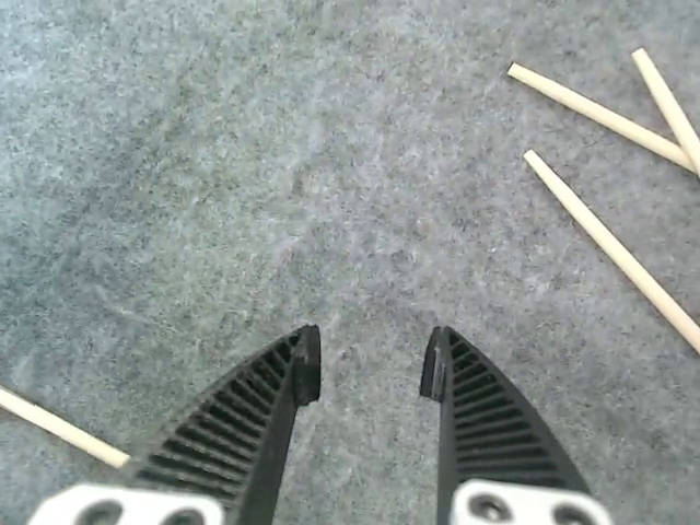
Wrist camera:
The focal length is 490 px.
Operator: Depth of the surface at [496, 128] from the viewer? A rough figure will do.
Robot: Around 19 cm.
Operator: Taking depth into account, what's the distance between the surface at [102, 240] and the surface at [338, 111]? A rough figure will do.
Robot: Around 11 cm, point to point.
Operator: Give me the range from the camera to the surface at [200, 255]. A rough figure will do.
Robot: The camera is 20 cm from the surface at [200, 255].
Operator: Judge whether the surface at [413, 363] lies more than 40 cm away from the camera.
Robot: nope
